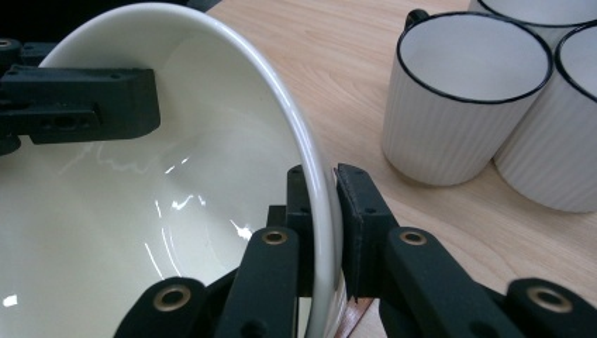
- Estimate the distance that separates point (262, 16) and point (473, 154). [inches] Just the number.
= 13.1
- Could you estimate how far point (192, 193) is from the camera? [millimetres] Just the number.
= 168
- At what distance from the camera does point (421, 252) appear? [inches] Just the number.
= 2.6
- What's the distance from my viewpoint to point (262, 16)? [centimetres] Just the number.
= 41.2
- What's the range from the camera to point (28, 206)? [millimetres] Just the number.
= 138
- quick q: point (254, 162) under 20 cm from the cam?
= yep
